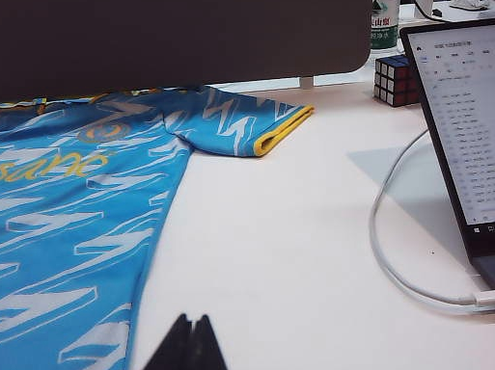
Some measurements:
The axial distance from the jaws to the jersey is 315 mm.
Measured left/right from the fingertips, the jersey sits 203 mm left.
